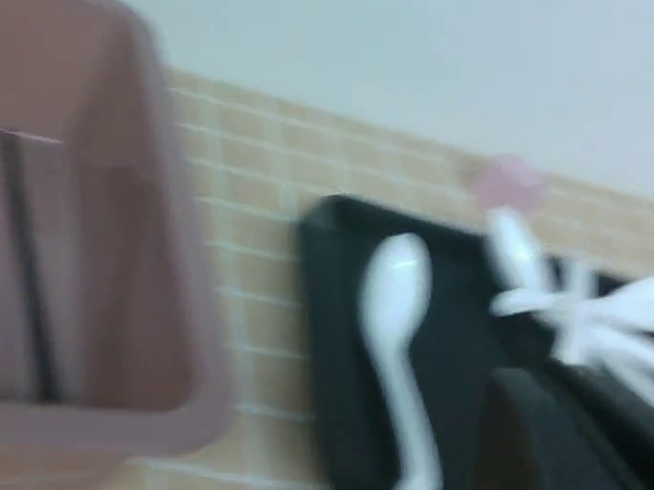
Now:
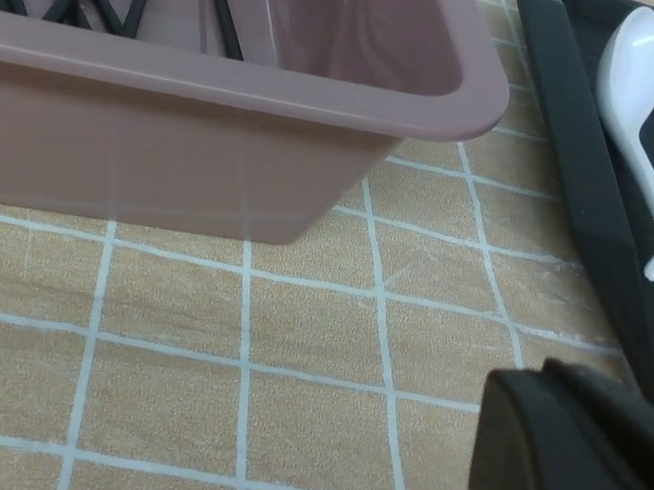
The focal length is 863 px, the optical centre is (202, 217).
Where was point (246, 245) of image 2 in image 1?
out of view
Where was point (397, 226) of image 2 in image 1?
[177, 469]
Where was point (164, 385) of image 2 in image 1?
out of view
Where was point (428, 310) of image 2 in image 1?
out of view
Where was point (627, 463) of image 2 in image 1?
on the gripper
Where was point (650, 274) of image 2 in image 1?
out of view
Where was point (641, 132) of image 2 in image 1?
[401, 345]
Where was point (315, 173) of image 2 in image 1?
[78, 466]
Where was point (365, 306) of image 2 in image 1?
out of view
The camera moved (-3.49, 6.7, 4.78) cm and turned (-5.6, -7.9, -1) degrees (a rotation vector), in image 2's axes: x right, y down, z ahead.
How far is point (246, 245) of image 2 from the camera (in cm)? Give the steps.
Match in image 1: out of view, so can't triangulate
Depth by eye ≈ 29.7 cm
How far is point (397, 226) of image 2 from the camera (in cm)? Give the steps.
Match in image 1: (177, 469)
Lens distortion: small
Corrected for the turn = (177, 469) rotated by (5.6, 7.9, 1) degrees = (292, 381)
Disparity in y = 381 - 226 = 155 px
Pixels from centre = 381 - 217 = 164 px
Depth = (focal length * move down - pixels from centre * move ahead) / disparity = (863 * 6.7 - 164 * 4.78) / 155 = (5782.1 - 783.92) / 155 = 4998.18 / 155 = 32.2 cm
